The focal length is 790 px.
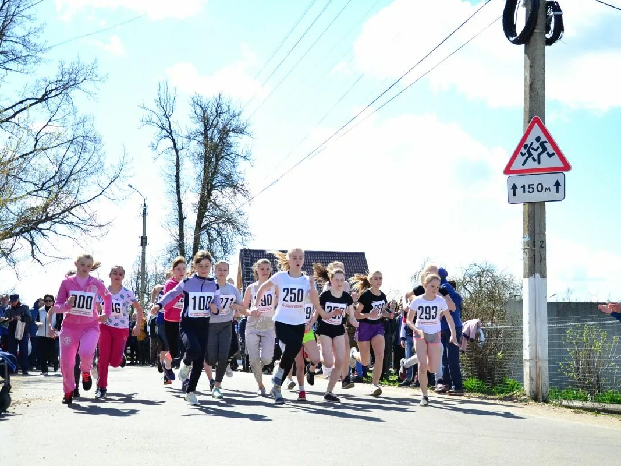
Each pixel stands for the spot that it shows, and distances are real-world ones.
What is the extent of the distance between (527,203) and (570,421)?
364cm

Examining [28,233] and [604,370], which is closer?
[604,370]

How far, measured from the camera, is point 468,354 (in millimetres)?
14508

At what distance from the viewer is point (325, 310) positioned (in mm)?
11787

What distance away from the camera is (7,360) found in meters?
10.0

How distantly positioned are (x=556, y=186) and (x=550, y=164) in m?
0.33

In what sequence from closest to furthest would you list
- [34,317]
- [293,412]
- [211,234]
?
1. [293,412]
2. [34,317]
3. [211,234]

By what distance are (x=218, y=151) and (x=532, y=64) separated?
3363cm

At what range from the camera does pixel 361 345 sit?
1261 centimetres

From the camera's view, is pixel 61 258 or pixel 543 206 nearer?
pixel 543 206

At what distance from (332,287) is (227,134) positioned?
33.9 meters

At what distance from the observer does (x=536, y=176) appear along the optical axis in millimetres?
11665

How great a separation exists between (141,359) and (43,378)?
494 inches

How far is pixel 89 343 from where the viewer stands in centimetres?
1090

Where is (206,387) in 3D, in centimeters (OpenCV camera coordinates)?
(-181, 269, 1380)

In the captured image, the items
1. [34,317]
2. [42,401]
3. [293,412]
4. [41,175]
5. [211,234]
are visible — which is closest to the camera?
[293,412]

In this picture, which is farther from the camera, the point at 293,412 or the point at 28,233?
the point at 28,233

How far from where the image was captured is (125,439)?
286 inches

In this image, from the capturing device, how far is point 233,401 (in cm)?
1130

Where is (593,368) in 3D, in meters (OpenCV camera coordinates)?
(4.11, 1.96, 11.37)

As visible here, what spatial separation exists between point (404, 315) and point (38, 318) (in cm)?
1174

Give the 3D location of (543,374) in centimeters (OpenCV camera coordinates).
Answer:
(342, 208, 1151)

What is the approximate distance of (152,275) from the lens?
63.7 meters
